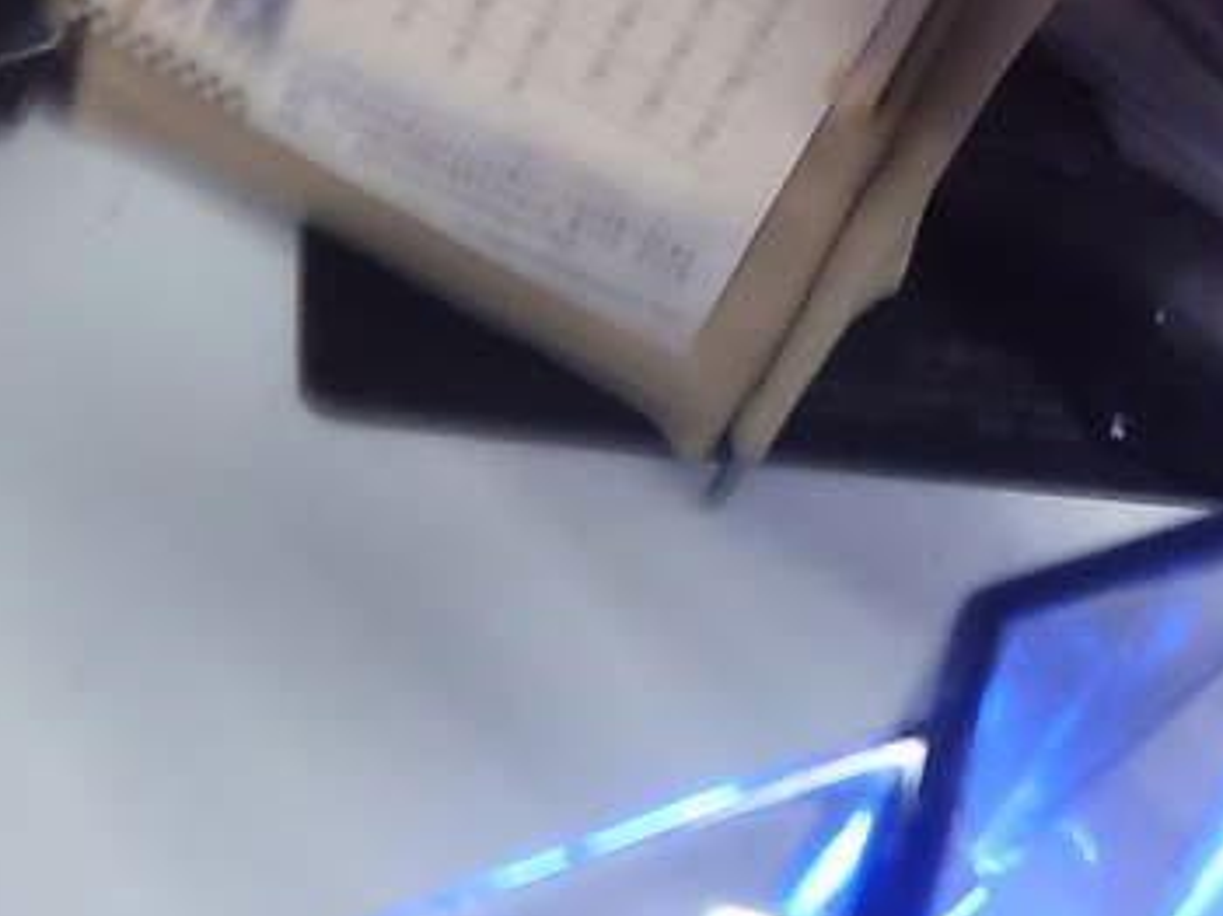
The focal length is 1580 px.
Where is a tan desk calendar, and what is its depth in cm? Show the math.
Location: (616, 19)
Edges: (78, 85), (990, 85)
Span in pixels = 990 - 78 = 912 px
True span ≈ 19.9 cm
Distance = focal length * true span / span in pixels = 1580 * 19.9 / 912 = 34.5 cm
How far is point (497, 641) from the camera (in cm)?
31.9
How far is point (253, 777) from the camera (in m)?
0.29
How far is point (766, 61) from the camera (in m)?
0.31
